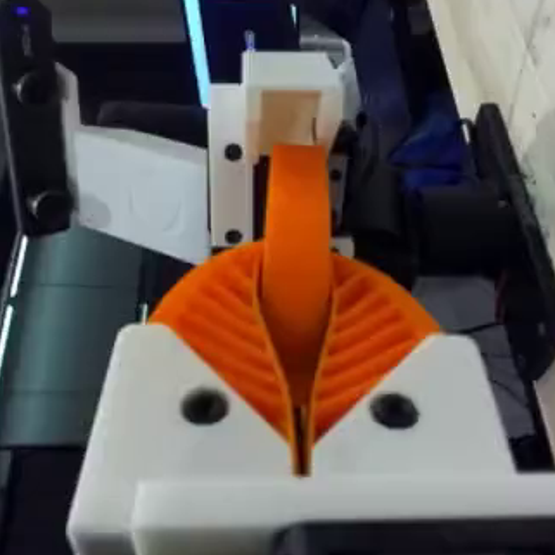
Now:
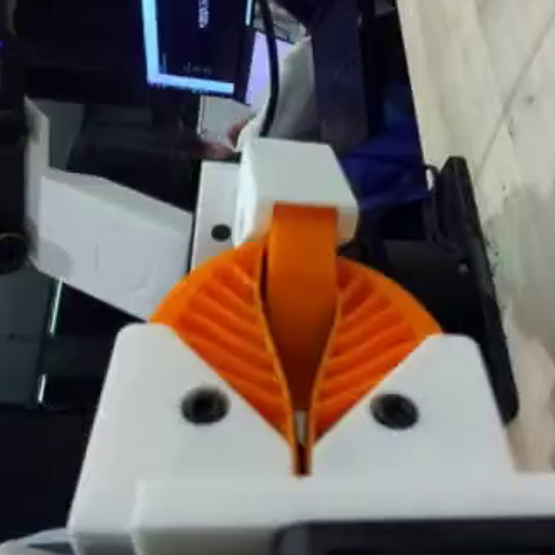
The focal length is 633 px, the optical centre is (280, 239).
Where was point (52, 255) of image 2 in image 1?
[93, 209]
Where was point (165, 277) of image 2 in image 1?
[192, 213]
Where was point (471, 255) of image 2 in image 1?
[510, 191]
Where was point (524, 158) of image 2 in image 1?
[550, 81]
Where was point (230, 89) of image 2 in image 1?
hidden
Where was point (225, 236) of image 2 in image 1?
[237, 155]
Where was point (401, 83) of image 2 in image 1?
[440, 70]
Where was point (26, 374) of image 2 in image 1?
hidden
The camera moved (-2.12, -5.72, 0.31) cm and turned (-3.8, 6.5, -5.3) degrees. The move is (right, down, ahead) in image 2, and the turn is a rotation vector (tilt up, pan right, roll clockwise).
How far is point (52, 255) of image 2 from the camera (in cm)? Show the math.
In image 1: (93, 209)
Lens distortion: small
With the camera's turn undone = (93, 209) rotated by (3.8, -6.5, 5.3) degrees = (16, 143)
Shift in y = 143 - 255 = -112 px
Pixels from centre = 143 - 239 = -96 px
Depth = (focal length * move down - pixels from centre * move ahead) / shift = (633 * (-5.72) - (-96) * 0.31) / (-112) = (-3620.76 - (-29.76)) / (-112) = -3591 / (-112) = 32.1 cm
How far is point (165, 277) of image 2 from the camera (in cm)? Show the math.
In image 1: (192, 213)
Lens distortion: small
With the camera's turn undone = (192, 213) rotated by (3.8, -6.5, 5.3) degrees = (122, 158)
Shift in y = 158 - 277 = -119 px
Pixels from centre = 158 - 239 = -81 px
Depth = (focal length * move down - pixels from centre * move ahead) / shift = (633 * (-5.72) - (-81) * 0.31) / (-119) = (-3620.76 - (-25.11)) / (-119) = -3595.65 / (-119) = 30.2 cm
